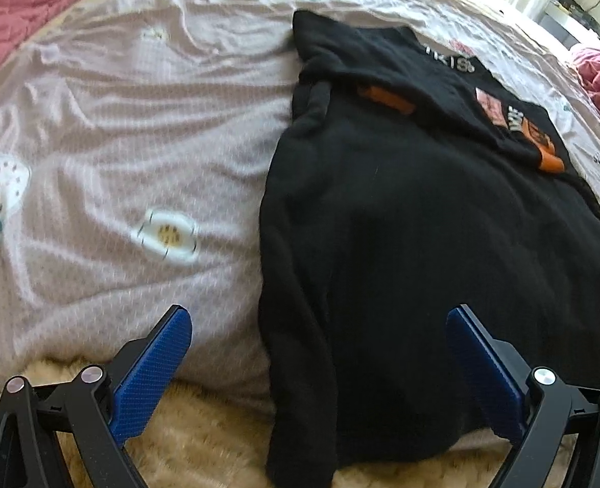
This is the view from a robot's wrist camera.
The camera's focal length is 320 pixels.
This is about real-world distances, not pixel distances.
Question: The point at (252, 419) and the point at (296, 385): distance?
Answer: Approx. 29 millimetres.

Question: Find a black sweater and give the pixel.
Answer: (418, 224)

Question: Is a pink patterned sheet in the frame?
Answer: Yes.

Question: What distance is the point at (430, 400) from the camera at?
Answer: Approx. 130 millimetres.

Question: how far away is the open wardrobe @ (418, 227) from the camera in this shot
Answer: Not visible.

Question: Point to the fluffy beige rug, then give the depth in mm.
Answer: (215, 469), 97 millimetres

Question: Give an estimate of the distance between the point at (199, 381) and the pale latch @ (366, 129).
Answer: No pale latch visible.

